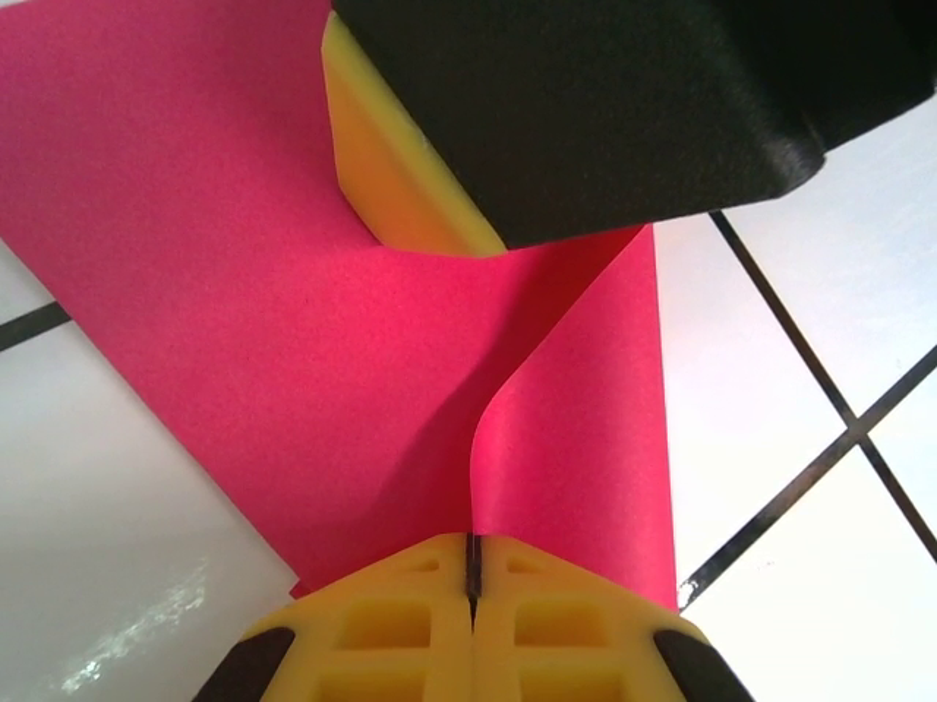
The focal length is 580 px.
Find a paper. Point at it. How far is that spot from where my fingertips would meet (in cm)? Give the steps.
Where the fingertips would meet: pixel (474, 565), depth: about 9.4 cm
Paper: pixel (579, 424), depth: about 10.8 cm
Forward = object depth - fingertip depth = 10.8 - 9.4 = 1.4 cm
Right of the fingertips: about 2.0 cm
Down from the fingertips: about -2.1 cm
Straight-line distance = sqrt(forward^2 + right^2 + down^2) = sqrt(1.4^2 + 2.0^2 + (-2.1)^2) = 3.2 cm
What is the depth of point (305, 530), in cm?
9.3
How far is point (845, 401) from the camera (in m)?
0.132
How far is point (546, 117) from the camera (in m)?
0.063
